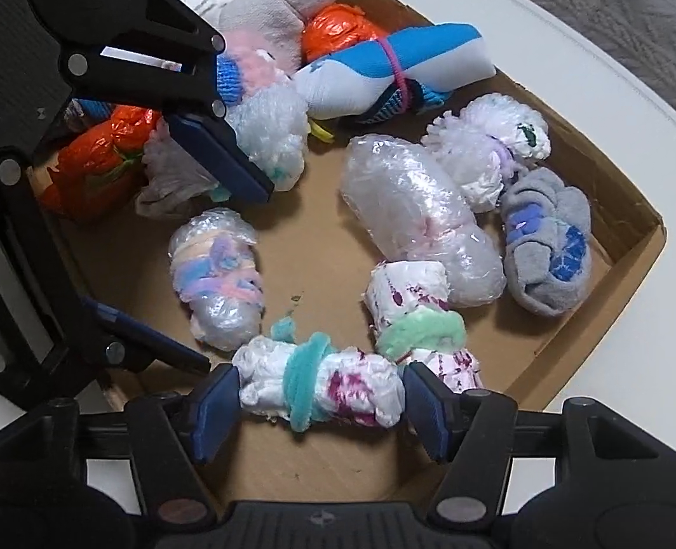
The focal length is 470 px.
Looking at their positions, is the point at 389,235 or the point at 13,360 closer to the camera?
the point at 13,360

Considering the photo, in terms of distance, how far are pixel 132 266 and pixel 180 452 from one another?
0.503ft

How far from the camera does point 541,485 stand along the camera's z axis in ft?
0.561

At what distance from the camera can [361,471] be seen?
17.3cm

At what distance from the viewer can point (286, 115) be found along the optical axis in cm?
19.6

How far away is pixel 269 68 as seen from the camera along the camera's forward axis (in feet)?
0.681

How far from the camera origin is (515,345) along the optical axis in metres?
0.200

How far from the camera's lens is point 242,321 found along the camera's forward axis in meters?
0.177

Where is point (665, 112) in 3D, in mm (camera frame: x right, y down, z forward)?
(270, -131, 303)

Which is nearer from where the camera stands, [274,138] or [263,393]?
[263,393]

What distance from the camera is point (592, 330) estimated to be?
15.4 centimetres

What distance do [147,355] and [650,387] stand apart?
0.231 m

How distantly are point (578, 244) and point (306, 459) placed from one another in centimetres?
14.3

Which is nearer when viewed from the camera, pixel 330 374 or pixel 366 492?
pixel 330 374

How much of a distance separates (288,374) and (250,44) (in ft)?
0.632

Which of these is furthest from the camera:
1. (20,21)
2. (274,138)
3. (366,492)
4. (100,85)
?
(274,138)

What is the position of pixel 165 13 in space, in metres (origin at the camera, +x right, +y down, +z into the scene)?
(-0.061, -0.093, 0.142)

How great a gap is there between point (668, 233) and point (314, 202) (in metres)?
0.221

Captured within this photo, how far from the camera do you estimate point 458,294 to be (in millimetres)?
179

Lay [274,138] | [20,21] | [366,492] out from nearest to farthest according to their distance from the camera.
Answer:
[20,21] → [366,492] → [274,138]

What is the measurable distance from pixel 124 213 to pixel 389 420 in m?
0.165

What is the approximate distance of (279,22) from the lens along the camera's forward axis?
24.3 centimetres

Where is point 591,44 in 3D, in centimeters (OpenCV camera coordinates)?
(22.3, -19.8, 33.5)
